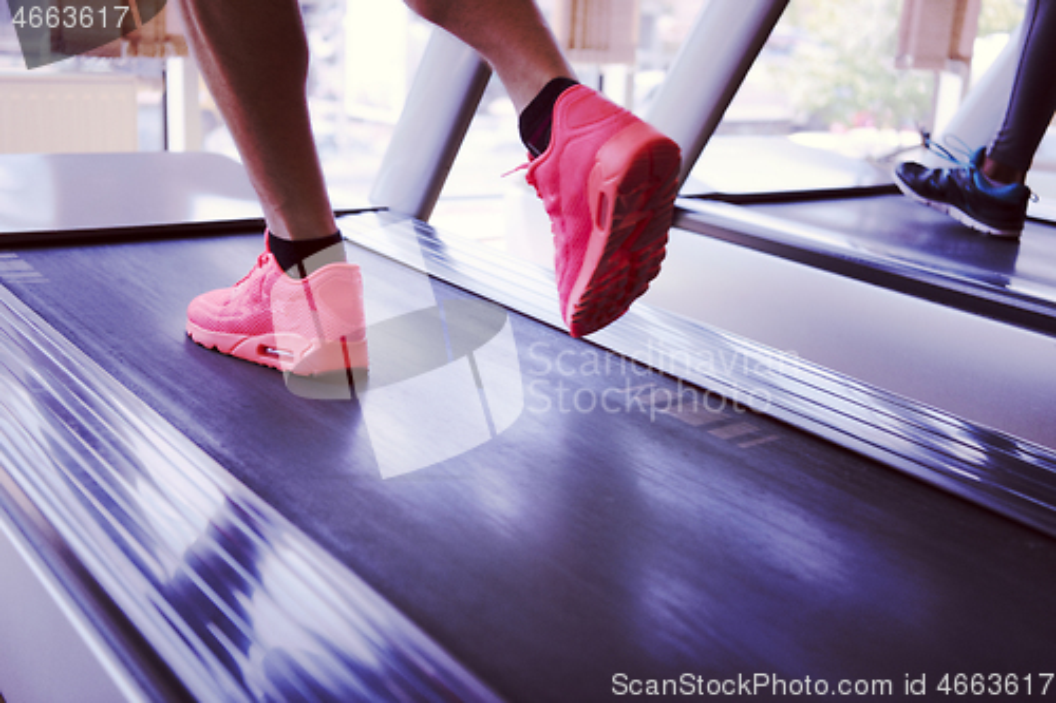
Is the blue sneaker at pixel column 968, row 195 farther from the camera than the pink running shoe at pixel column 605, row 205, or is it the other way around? The blue sneaker
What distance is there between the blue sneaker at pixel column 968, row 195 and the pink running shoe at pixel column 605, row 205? 1.325 m
